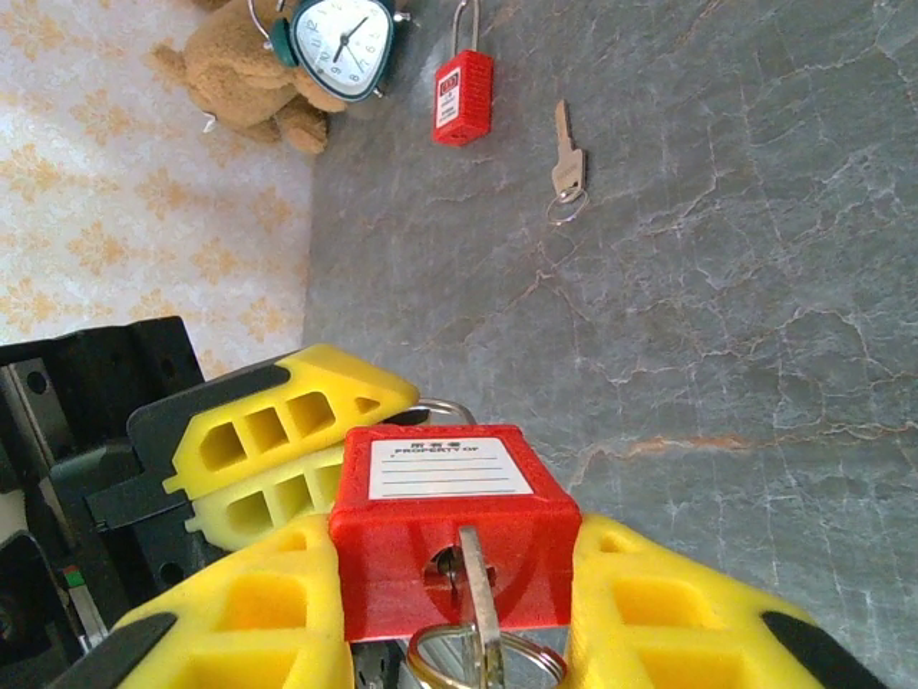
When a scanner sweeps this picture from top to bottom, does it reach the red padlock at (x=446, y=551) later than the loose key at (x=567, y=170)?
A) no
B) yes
B)
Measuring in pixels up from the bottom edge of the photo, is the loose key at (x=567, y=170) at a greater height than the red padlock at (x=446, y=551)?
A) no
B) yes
B)
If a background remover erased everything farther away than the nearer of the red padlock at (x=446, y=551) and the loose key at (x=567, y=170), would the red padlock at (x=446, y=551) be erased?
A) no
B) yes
A)
